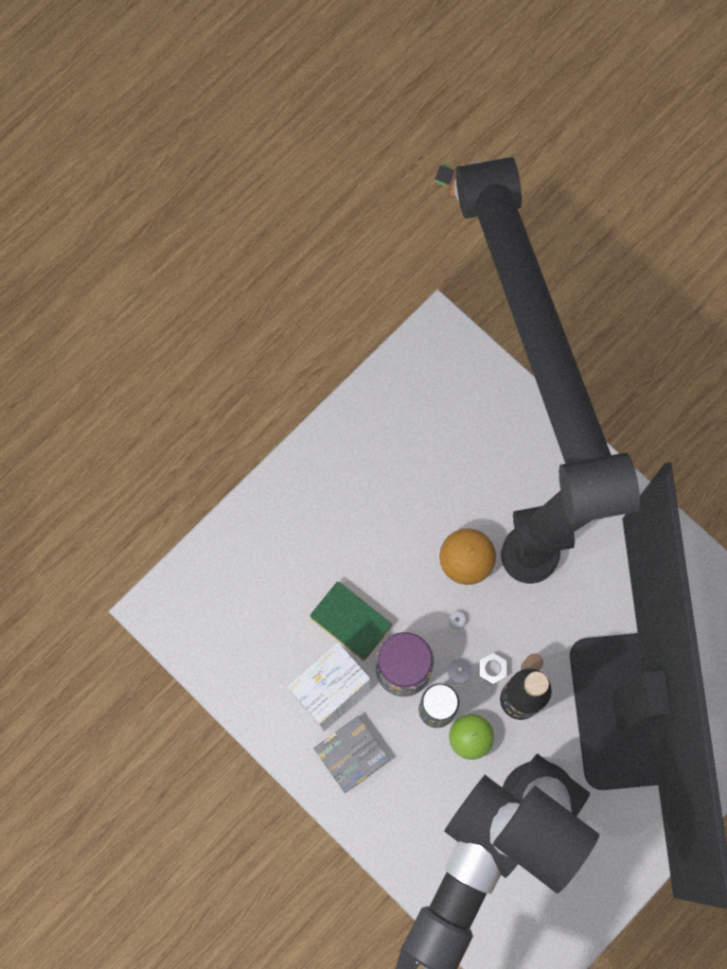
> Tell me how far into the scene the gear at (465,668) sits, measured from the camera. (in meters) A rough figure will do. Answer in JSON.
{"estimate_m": 2.1}
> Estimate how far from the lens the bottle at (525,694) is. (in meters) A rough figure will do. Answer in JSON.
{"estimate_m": 2.0}
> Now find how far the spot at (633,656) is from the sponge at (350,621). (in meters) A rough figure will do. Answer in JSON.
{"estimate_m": 0.4}
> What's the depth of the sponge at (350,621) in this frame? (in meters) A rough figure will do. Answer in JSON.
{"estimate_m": 2.1}
